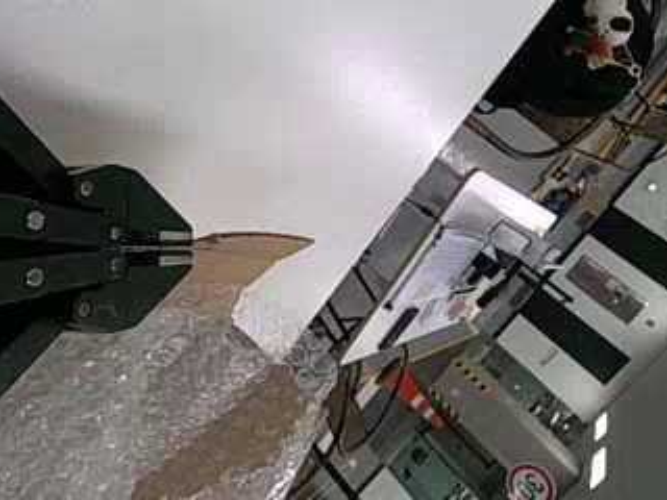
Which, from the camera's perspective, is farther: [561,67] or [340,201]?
[561,67]

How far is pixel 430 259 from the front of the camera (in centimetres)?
108.0

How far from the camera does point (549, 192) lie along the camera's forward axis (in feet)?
14.486

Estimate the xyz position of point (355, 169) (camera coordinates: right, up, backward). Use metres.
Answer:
(0.023, 0.079, -0.442)

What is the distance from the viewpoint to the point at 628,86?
92.2 centimetres

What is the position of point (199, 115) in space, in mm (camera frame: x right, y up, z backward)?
(-86, 87, -299)

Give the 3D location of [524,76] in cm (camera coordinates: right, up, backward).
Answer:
(44.7, 40.9, -101.4)

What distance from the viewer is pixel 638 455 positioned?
193.26 inches

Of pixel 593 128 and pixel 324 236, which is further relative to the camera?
pixel 593 128

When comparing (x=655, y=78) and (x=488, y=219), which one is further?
(x=655, y=78)

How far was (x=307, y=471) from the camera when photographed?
1714mm

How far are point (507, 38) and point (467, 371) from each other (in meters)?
7.981

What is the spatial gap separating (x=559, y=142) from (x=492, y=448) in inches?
285.68

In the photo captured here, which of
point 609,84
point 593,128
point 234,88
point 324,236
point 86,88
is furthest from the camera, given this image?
point 593,128

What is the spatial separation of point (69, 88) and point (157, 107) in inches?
1.86

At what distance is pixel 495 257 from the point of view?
134.0 centimetres

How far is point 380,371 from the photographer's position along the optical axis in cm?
460.8

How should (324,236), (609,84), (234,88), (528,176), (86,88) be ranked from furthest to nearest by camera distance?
(528,176), (609,84), (324,236), (234,88), (86,88)

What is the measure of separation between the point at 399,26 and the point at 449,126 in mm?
164

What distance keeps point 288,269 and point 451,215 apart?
2.049 feet

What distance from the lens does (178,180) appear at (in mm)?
321

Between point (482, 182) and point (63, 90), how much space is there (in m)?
0.921

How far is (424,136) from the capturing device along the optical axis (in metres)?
0.477
